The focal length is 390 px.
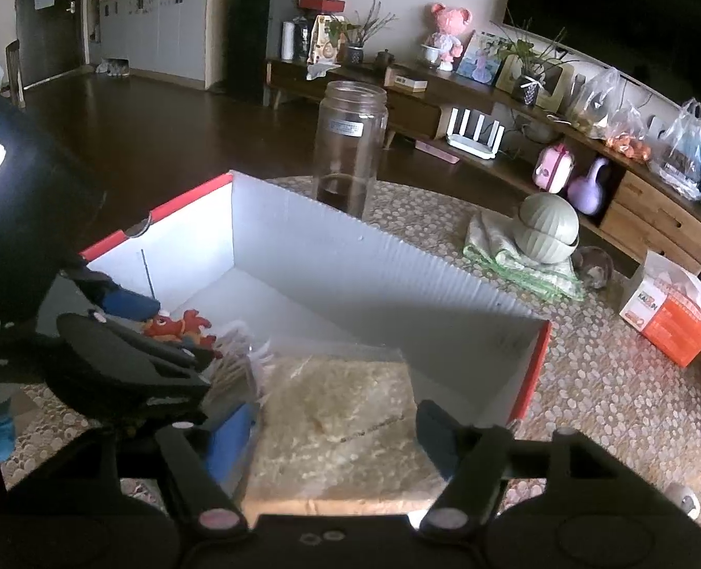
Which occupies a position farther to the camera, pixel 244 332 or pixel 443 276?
pixel 244 332

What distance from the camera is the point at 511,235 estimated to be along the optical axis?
0.474m

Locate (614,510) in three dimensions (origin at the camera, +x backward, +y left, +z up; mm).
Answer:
(-48, -48, -38)

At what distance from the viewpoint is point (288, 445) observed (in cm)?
14.5

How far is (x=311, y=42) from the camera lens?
1.888m

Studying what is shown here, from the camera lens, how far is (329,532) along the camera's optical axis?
0.052 meters

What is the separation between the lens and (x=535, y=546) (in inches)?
1.70

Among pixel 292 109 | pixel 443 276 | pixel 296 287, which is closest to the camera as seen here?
pixel 443 276

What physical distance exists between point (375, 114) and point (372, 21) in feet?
6.788

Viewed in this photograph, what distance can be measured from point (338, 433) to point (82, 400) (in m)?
0.104

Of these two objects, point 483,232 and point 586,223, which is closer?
point 483,232

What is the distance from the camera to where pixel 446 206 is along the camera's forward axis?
0.540m

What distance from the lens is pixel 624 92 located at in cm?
118.1

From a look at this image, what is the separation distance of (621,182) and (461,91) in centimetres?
83.1

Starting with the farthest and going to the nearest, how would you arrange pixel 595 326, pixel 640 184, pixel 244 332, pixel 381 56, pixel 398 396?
pixel 381 56, pixel 640 184, pixel 595 326, pixel 244 332, pixel 398 396

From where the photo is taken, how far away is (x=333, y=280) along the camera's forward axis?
31.1 cm

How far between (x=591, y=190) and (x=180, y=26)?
9.843 ft

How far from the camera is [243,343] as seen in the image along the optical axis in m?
0.280

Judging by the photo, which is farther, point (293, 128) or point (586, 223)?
point (293, 128)

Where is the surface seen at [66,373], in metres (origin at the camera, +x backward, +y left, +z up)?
(-0.105, 0.098, -0.029)

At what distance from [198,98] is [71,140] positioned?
38.61 inches

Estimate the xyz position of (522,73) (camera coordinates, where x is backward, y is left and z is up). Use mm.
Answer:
(-1437, -773, 965)

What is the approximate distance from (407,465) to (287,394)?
68 millimetres
